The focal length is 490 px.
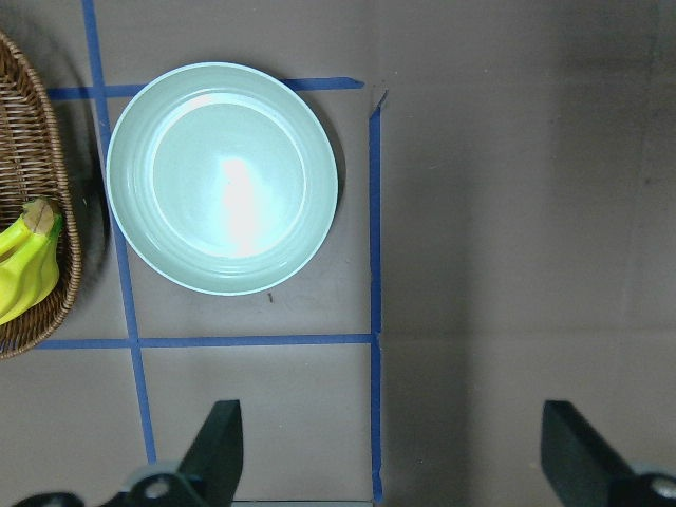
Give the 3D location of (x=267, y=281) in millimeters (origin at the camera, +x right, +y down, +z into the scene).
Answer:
(-74, 26, 462)

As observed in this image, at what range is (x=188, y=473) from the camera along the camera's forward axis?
109mm

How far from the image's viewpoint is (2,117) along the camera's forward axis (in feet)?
1.396

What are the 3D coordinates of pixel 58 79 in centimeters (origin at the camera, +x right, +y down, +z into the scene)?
(-25.0, -15.0, 42.5)

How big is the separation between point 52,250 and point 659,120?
0.539 meters

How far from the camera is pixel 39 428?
1.727ft

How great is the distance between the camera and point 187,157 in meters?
0.441

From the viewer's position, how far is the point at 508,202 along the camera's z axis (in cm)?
45.4

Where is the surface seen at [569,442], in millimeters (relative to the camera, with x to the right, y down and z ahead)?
(56, 47, 123)

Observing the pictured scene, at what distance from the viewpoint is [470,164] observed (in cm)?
44.4

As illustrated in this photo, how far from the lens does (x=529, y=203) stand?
45.4 centimetres

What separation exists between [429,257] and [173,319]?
0.849 ft

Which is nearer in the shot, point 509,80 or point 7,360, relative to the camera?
point 509,80

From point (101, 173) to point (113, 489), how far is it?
354 mm

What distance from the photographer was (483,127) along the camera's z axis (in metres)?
0.435

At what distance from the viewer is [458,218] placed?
0.458 meters

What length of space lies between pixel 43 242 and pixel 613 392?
21.93 inches

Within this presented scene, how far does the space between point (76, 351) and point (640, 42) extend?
0.598 m

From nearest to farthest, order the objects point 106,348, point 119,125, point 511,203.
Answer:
point 119,125 → point 511,203 → point 106,348

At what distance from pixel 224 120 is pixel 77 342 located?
27.2 cm

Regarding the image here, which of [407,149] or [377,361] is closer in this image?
[407,149]

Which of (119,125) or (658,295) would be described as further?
(658,295)

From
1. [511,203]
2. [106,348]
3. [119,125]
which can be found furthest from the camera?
[106,348]
